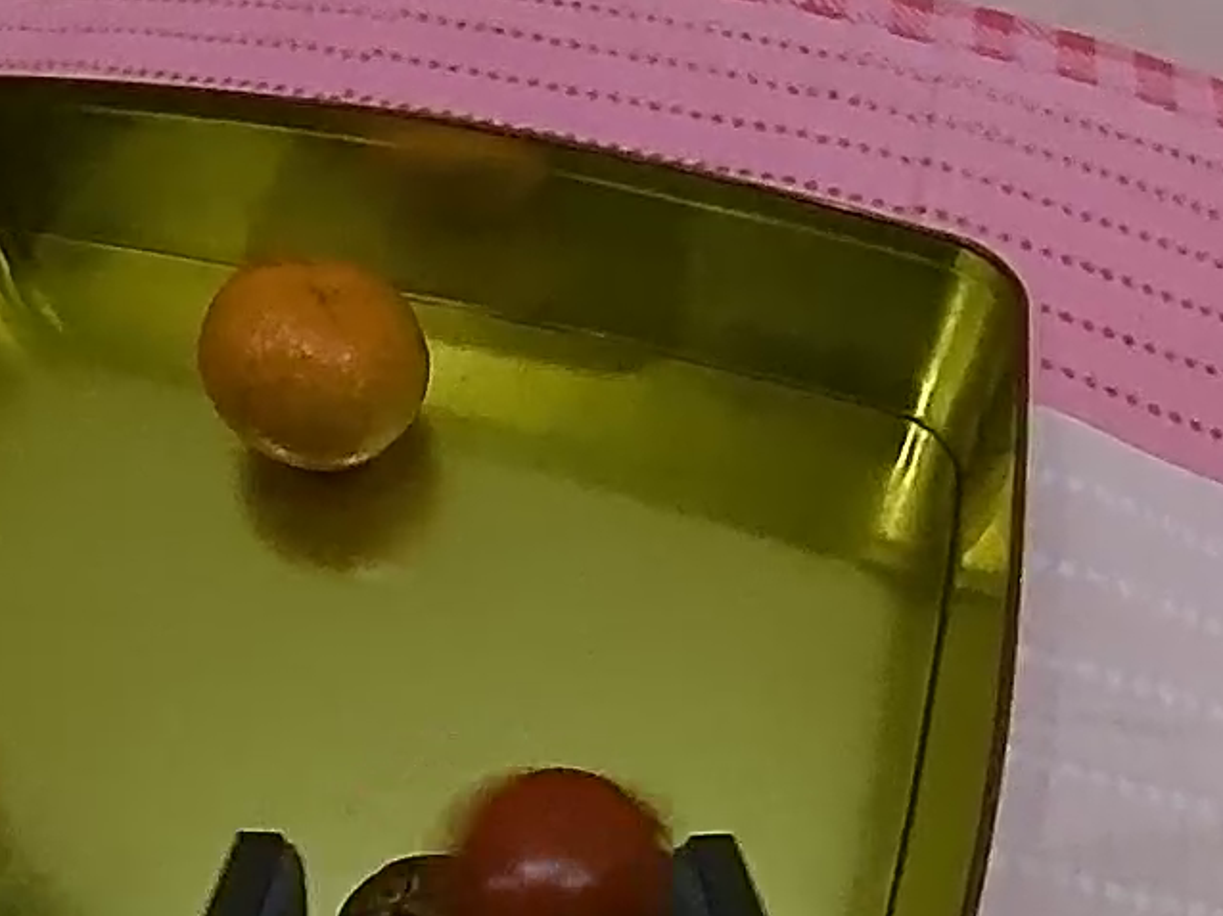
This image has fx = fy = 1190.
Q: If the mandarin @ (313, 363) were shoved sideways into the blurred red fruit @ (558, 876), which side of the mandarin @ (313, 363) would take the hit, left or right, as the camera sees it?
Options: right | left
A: right
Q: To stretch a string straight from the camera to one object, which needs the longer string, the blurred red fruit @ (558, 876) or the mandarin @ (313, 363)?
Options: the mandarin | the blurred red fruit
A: the mandarin
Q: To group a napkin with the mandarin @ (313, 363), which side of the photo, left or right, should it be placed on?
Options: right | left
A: left
